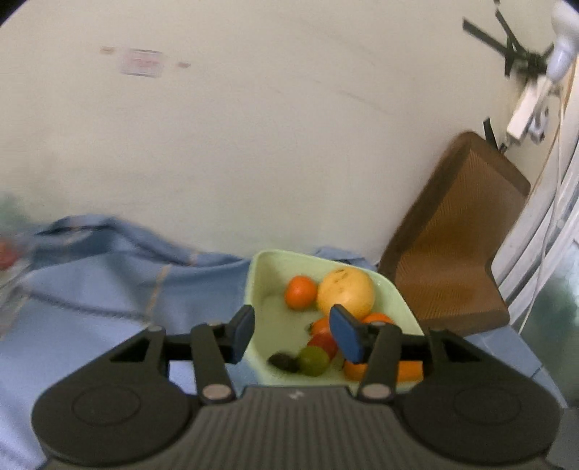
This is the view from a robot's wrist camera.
1. If you measured from the camera, how much farther would the big yellow fruit at (346, 290) be than the green tomato at (314, 361)? (Unit: centimetres)
The big yellow fruit at (346, 290) sits 6.0 centimetres further back.
2. If you measured from the camera, how much farther would the spot at pixel (296, 281) be than the spot at pixel (283, 115)? (Unit: centimetres)
The spot at pixel (296, 281) sits 5.3 centimetres further back.
3. If you measured from the camera, how much farther would the spot at pixel (205, 65) be than the spot at pixel (351, 325)? (Unit: centimetres)
The spot at pixel (205, 65) sits 7.4 centimetres further back.
4. I'm checking: the pale green bowl at (253, 282) further than 60 centimetres from the camera? True or false?
false
5. From this vantage point, how far off is the red fruit at (324, 341)? (Unit: centimetres)
Roughly 24.1 centimetres from the viewpoint.
